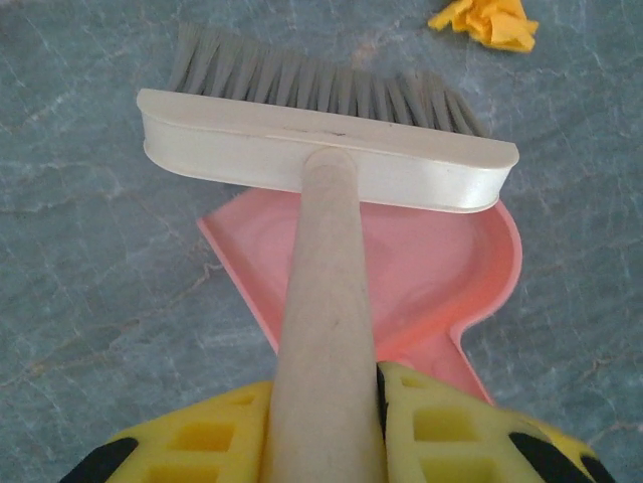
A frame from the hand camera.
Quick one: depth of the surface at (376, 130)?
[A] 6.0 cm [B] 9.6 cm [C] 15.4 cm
C
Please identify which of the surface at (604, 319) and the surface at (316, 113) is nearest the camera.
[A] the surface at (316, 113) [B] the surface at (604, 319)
A
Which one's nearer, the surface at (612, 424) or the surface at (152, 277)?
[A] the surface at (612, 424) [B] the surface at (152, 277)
B
